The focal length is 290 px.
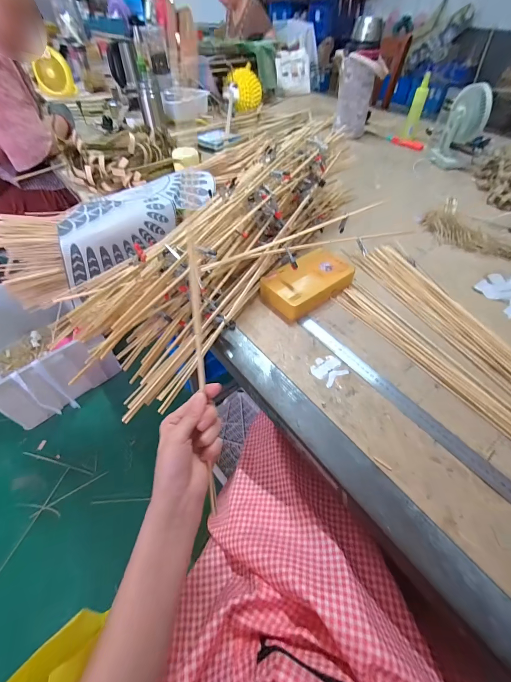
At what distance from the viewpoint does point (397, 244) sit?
0.70m

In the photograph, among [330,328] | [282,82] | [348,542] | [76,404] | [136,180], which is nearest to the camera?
[348,542]

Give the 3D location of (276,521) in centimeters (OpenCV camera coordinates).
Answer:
(3.3, 28.4, 46.1)

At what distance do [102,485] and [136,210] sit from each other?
0.86 meters

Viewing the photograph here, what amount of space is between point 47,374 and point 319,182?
103.8cm

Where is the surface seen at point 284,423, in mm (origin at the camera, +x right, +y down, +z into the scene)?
(44, 123, 436)

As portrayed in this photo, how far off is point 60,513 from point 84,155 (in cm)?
110.2

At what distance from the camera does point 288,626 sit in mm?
368

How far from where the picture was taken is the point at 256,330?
0.55m

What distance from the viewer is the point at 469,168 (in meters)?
0.99

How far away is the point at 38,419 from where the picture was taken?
1.08m

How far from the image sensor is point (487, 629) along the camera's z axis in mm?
294

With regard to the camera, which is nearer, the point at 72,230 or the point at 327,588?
the point at 327,588

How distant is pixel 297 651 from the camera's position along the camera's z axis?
0.35 metres

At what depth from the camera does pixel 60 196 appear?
3.876 ft

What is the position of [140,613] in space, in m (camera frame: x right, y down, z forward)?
(-0.108, 0.254, 0.274)

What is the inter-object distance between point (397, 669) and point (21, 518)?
47.26 inches

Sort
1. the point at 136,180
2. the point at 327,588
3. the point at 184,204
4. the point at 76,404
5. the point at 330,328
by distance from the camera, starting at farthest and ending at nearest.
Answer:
the point at 76,404 → the point at 136,180 → the point at 184,204 → the point at 330,328 → the point at 327,588

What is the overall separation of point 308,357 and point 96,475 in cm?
88.8

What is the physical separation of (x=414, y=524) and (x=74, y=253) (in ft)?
2.31

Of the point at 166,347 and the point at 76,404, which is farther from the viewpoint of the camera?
the point at 76,404

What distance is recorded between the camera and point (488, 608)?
0.30m

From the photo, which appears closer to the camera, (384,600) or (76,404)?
(384,600)
